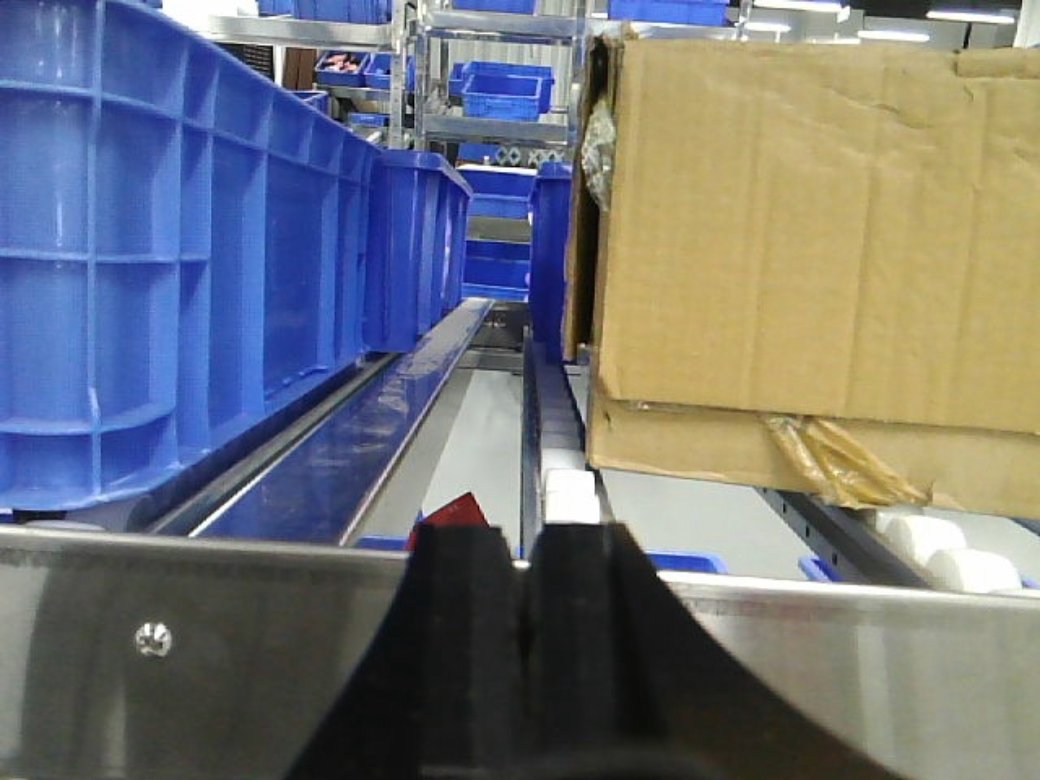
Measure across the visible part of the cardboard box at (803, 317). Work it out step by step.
Actual size ≈ 18.6 cm
Edges: (800, 490), (810, 45)
Size in the image = √((810 - 800)² + (490 - 45)²) = 445 px
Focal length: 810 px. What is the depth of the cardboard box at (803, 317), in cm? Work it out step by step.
Distance = focal length · actual size / size in the image = 810 · 18.6 / 445 = 33.9 cm
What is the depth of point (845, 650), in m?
0.189
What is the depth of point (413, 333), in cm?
70.6
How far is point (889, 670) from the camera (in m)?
0.189
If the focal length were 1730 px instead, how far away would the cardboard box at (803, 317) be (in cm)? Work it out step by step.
Distance = focal length · actual size / size in the image = 1730 · 18.6 / 445 = 72.3 cm
